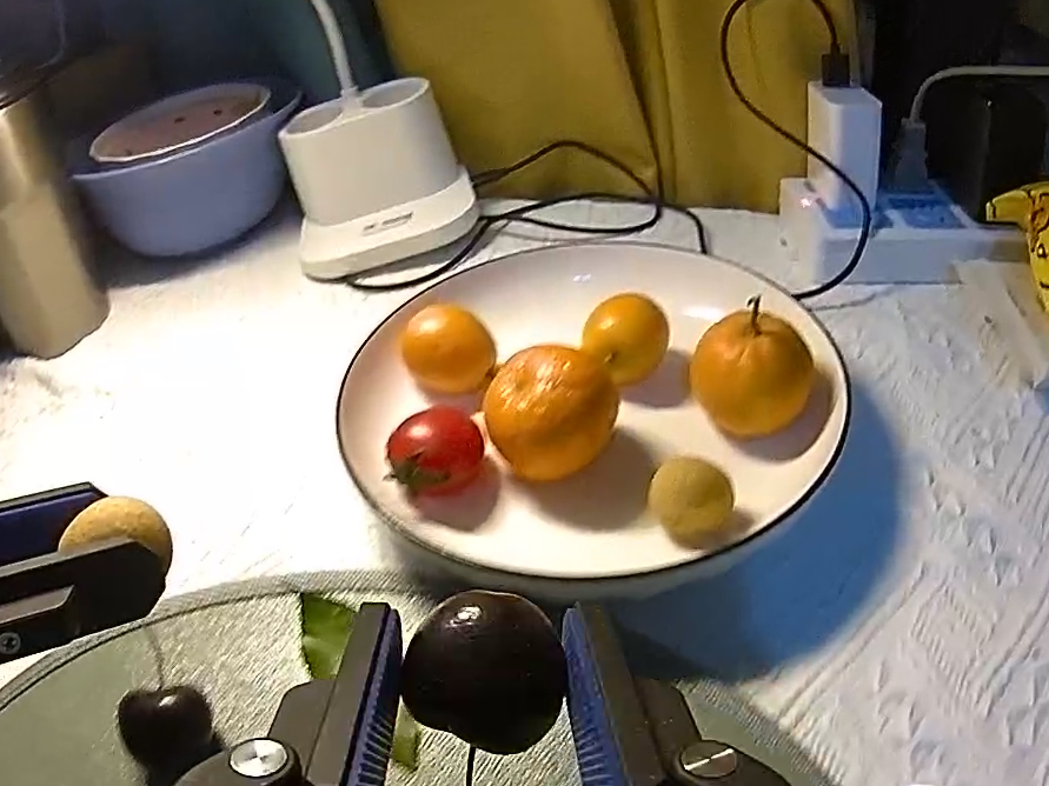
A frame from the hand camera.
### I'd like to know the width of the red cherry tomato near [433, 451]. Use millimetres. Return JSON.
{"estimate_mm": 31}

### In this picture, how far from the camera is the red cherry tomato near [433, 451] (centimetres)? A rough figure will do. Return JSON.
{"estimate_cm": 23}

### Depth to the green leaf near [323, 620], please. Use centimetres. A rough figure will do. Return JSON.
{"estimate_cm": 21}

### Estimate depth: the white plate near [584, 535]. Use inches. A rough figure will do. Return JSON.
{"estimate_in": 9}

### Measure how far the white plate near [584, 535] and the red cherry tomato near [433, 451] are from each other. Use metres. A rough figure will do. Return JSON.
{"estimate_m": 0.05}

